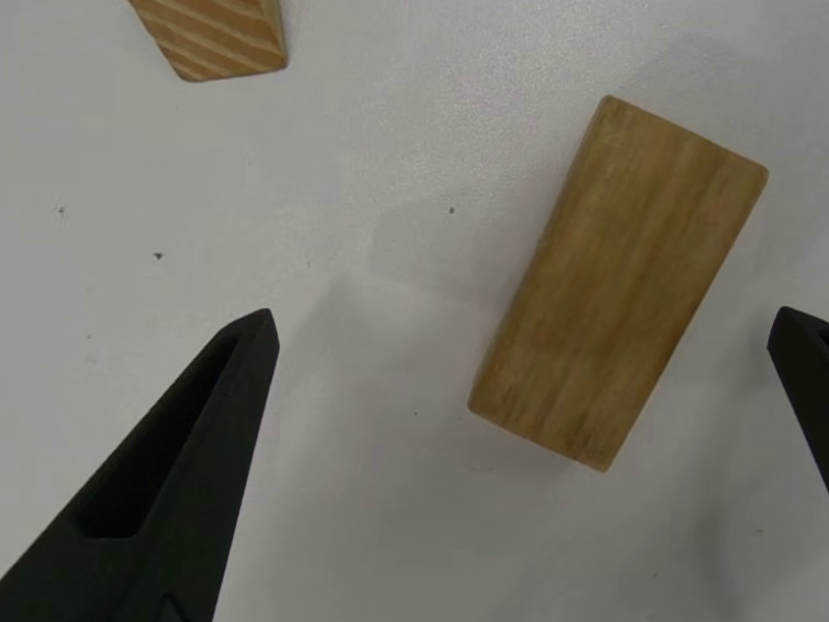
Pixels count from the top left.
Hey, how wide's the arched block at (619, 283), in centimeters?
2.9 centimeters
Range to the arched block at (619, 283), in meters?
0.112 meters
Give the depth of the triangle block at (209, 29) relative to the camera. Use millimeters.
129 millimeters
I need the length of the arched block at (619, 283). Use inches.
2.3 inches
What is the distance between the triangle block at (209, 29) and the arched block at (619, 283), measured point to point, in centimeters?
9.5 centimeters
